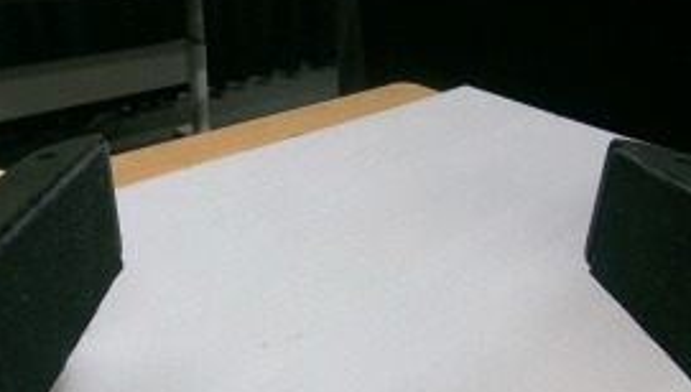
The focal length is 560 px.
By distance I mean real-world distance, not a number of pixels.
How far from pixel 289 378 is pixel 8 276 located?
234 mm

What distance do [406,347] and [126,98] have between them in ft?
7.113

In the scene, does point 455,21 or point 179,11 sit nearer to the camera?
point 455,21

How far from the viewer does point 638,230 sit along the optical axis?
0.082 m

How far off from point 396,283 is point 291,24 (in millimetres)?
2414

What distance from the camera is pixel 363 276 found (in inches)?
14.01

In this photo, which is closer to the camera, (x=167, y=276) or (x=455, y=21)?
(x=167, y=276)

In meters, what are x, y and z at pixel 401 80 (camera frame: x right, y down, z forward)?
(0.157, -0.330, 1.581)

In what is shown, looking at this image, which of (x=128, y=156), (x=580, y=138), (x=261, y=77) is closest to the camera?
(x=128, y=156)

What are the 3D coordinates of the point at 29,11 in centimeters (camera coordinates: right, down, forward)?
(-106.1, -62.1, 178.2)

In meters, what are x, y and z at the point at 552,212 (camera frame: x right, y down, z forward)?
(0.160, 0.013, 0.441)

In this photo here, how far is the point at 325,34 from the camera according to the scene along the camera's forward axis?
2.761 m

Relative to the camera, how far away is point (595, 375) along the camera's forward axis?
0.968ft

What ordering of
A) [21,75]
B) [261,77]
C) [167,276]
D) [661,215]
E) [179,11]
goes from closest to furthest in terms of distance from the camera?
[661,215] → [167,276] → [21,75] → [179,11] → [261,77]

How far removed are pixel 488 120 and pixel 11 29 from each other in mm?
1776

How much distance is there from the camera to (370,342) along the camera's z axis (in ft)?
0.997

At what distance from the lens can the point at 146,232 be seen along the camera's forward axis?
380 millimetres

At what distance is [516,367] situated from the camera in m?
0.296

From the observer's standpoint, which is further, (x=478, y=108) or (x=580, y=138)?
(x=478, y=108)

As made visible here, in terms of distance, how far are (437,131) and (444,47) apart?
0.912m

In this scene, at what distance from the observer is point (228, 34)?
2.387m

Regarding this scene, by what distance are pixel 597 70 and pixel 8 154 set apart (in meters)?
1.855

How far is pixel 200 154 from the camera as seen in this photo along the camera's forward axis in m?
0.536
